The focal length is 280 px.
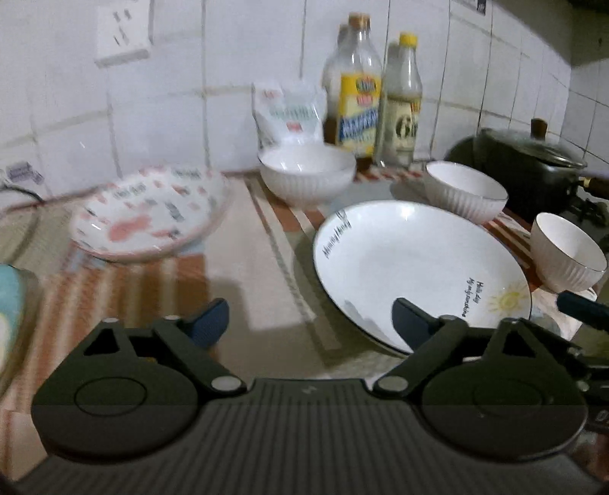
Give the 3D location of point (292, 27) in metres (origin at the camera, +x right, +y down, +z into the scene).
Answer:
(-0.022, -0.317, 0.349)

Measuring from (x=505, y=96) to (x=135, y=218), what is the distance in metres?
0.850

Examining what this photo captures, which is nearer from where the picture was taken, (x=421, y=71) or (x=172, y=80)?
(x=172, y=80)

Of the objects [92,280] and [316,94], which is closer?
[92,280]

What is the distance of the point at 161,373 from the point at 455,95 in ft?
2.197

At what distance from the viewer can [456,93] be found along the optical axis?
0.504m

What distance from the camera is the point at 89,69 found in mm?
269

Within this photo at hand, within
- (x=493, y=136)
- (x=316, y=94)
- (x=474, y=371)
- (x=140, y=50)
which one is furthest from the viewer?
(x=493, y=136)

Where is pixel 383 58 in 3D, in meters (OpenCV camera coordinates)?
(0.136, -0.314, 0.420)

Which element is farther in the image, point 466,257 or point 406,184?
point 406,184

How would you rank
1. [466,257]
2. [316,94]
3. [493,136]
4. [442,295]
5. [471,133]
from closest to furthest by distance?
[442,295] → [466,257] → [316,94] → [493,136] → [471,133]

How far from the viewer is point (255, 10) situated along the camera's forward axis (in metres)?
0.315

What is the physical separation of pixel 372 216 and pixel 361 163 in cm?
18.4

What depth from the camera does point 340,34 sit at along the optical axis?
374mm

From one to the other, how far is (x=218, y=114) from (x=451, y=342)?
16.70 inches

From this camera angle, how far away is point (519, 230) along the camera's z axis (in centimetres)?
34.3

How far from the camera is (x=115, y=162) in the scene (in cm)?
36.6

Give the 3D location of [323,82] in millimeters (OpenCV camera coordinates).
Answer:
(26, -247, 413)

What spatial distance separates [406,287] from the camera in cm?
24.3

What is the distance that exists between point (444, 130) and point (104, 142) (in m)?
0.660

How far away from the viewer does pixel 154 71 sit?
0.316 m

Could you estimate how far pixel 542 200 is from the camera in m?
0.384

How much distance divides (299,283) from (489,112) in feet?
2.185
